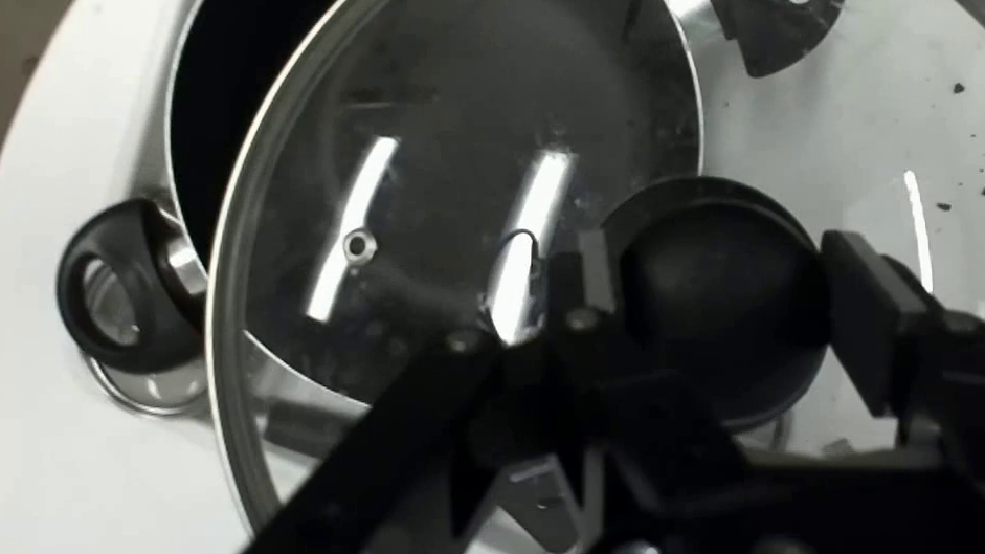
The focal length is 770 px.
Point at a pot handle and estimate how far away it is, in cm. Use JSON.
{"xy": [116, 243], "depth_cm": 36.0}
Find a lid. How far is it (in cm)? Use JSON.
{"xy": [474, 75], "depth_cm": 22.9}
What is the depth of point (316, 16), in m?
0.408
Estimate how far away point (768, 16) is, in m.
0.237
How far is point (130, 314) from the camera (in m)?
0.370
